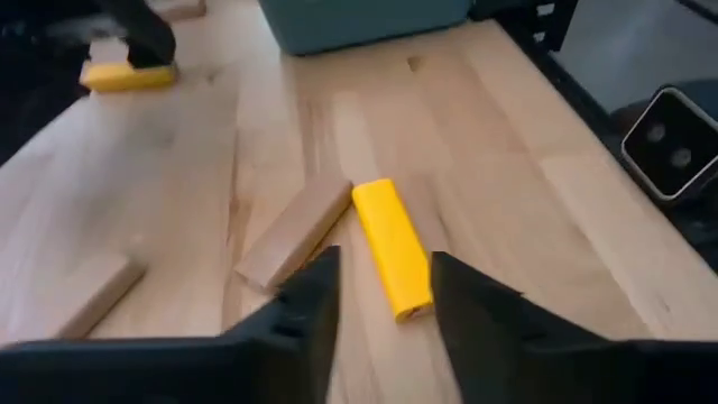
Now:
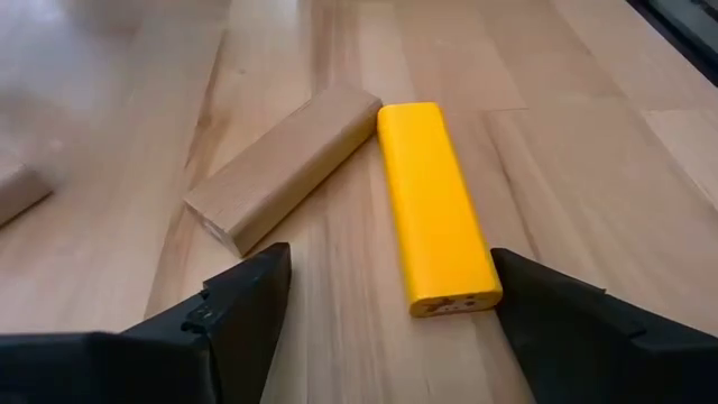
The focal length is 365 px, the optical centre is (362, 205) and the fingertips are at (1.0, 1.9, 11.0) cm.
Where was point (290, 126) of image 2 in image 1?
[293, 209]
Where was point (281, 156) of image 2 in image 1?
[291, 232]
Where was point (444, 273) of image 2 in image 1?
[411, 291]
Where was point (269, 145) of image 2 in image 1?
[283, 224]
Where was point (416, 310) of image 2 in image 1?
[399, 318]
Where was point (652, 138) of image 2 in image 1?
[545, 182]
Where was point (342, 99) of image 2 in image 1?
[326, 184]
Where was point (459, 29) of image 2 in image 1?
[407, 107]
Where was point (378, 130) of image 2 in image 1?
[354, 202]
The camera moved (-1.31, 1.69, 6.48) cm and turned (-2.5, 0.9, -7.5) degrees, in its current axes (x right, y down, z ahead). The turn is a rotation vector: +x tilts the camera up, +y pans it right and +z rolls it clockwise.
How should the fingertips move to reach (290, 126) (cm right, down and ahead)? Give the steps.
In image 1: (293, 209)
Lens distortion: small
Without the rotation = (293, 209) rotated by (2.5, -0.9, 7.5) degrees = (288, 184)
Disparity in y = 184 − 126 = 58 px
Pixels from centre = 184 − 205 = -21 px
Depth = (focal length × move down − pixels from centre × move ahead) / disparity = (365 × 1.69 − (-21) × 6.48) / 58 = (616.85 − (-136.08)) / 58 = 752.93 / 58 = 13.0 cm
Right of the camera = (x − centre x) × depth / focal length = (290 − 362) × 13.0 / 365 = -2.6 cm
Down from the camera = (y − centre y) × depth / focal length = (126 − 205) × 13.0 / 365 = -2.8 cm
From the fingertips = (right, down, depth) − fingertips = (-2.6, -2.8, 13.0) − (1.0, 1.9, 11.0) = (-3.6, -4.7, 2.0) cm
If I closed now, would that point be between the fingertips? no
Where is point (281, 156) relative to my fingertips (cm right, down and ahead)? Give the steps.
In image 1: (291, 232)
Lens distortion: small
Without the rotation = (291, 232) rotated by (2.5, -0.9, 7.5) degrees = (283, 206)
Disparity in y = 206 − 156 = 50 px
Pixels from centre = 206 − 205 = 1 px
Depth = (focal length × move down − pixels from centre × move ahead) / disparity = (365 × 1.69 − 1 × 6.48) / 50 = (616.85 − 6.48) / 50 = 610.37 / 50 = 12.2 cm
Right of the camera = (x − centre x) × depth / focal length = (281 − 362) × 12.2 / 365 = -2.7 cm
Down from the camera = (y − centre y) × depth / focal length = (156 − 205) × 12.2 / 365 = -1.6 cm
From the fingertips = (right, down, depth) − fingertips = (-2.7, -1.6, 12.2) − (1.0, 1.9, 11.0) = (-3.7, -3.5, 1.2) cm
If I closed now, would that point be between the fingertips? no
